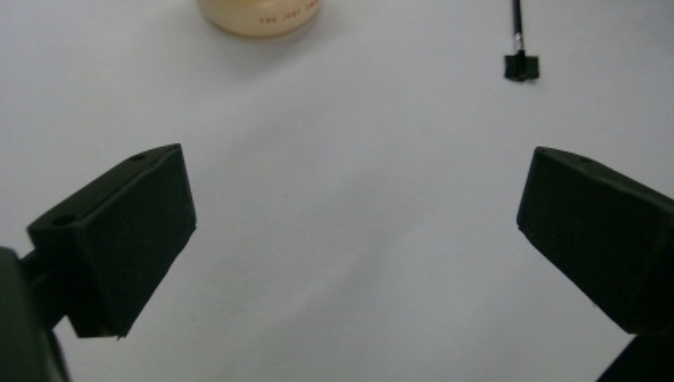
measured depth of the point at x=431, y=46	27.6 cm
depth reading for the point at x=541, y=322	18.5 cm
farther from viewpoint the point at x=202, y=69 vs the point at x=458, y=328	the point at x=202, y=69
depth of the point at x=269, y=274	18.6 cm
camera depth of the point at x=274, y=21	24.8 cm
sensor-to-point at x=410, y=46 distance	27.4 cm
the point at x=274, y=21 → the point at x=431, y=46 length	12.4 cm
